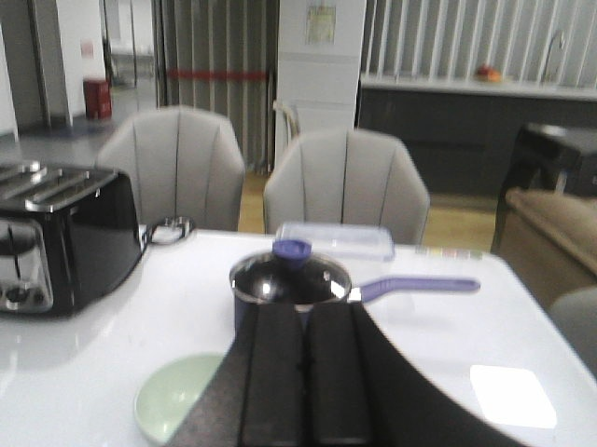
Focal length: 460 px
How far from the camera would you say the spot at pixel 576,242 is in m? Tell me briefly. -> Around 1.326 m.
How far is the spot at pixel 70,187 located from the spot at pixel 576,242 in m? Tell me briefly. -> ~1.308 m
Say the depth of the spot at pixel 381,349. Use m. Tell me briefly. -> About 0.093 m.
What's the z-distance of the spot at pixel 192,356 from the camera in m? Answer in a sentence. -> The camera is 0.548 m from the spot at pixel 192,356.
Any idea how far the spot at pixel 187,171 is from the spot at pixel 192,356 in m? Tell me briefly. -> Close to 1.221 m.
